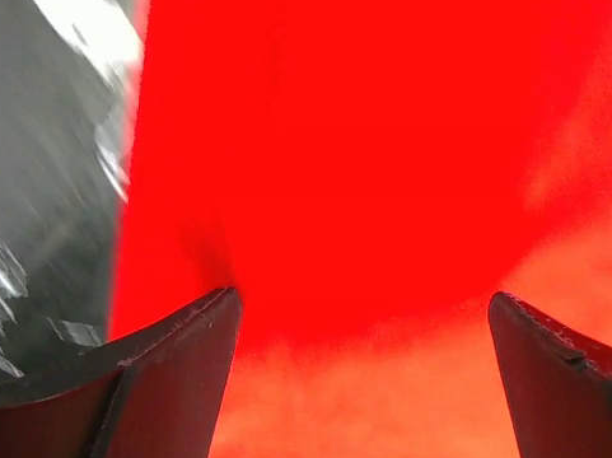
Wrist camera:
fingers to the red cloth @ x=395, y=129 forward along the tool axis = 0.029 m
the red cloth left-right offset from the gripper axis = 0.009 m to the right
